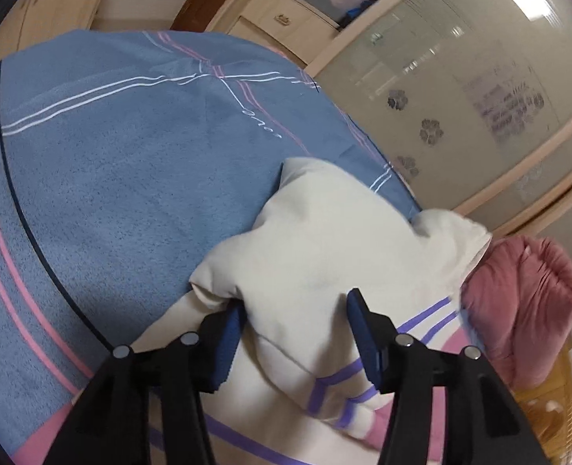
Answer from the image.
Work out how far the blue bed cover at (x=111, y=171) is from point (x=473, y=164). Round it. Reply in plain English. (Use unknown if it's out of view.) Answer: The 3D distance between the blue bed cover at (x=111, y=171) and point (x=473, y=164) comes to 94 centimetres.
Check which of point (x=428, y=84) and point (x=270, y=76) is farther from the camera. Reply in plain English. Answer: In terms of distance to the camera, between point (x=428, y=84) and point (x=270, y=76) the larger belongs to point (x=428, y=84).
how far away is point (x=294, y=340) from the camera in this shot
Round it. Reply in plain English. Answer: The camera sees point (x=294, y=340) at a depth of 11 centimetres.
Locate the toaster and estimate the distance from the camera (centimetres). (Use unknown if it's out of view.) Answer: unknown
